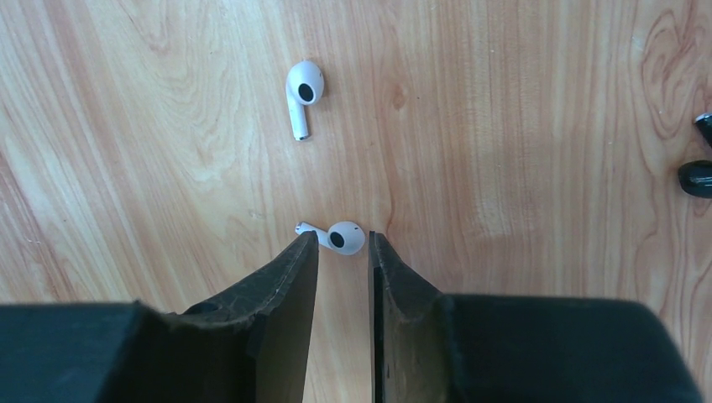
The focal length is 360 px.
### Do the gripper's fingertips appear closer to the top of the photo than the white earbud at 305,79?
No.

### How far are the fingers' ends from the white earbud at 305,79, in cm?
I'd put it at 6.5 centimeters.

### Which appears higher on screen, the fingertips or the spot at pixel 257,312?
The fingertips are higher in the photo.

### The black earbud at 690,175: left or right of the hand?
Confirmed: right.

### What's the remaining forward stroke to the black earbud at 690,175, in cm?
The black earbud at 690,175 is 1.4 centimeters ahead.

